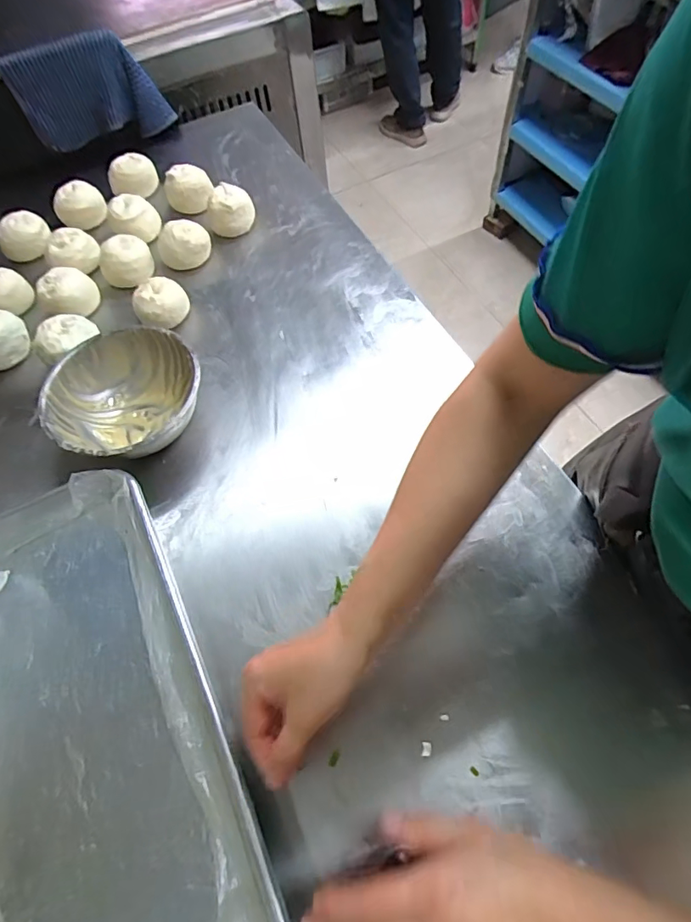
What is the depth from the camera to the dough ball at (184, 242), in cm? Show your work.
Edges: (156, 245), (211, 245)
True size across the view: about 7.9 cm
Size in pixels = 211 - 156 = 55 px
Focal length: about 480 px
Depth = focal length * true size / size in pixels = 480 * 7.9 / 55 = 68.9 cm
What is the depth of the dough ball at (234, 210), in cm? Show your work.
Edges: (230, 183), (230, 239)
True size across the view: about 8.3 cm
Size in pixels = 239 - 183 = 56 px
Depth = focal length * true size / size in pixels = 480 * 8.3 / 56 = 71.1 cm
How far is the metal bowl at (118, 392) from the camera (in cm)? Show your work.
Edges: (40, 391), (198, 391)
True size across the view: about 17.9 cm
Size in pixels = 198 - 40 = 158 px
Depth = focal length * true size / size in pixels = 480 * 17.9 / 158 = 54.4 cm
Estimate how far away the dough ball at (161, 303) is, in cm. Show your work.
Edges: (132, 303), (190, 304)
True size across the view: about 7.8 cm
Size in pixels = sqrt((190 - 132)^2 + (304 - 303)^2) = 58 px
Depth = focal length * true size / size in pixels = 480 * 7.8 / 58 = 64.6 cm
